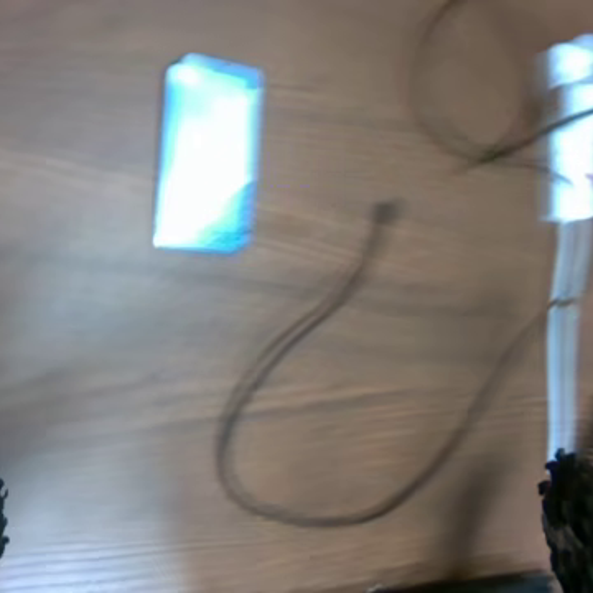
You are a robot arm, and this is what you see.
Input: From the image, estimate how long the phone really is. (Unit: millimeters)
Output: Around 171 mm long.
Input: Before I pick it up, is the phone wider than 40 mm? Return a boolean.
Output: True
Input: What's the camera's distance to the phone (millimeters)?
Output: The phone sits about 462 mm away.
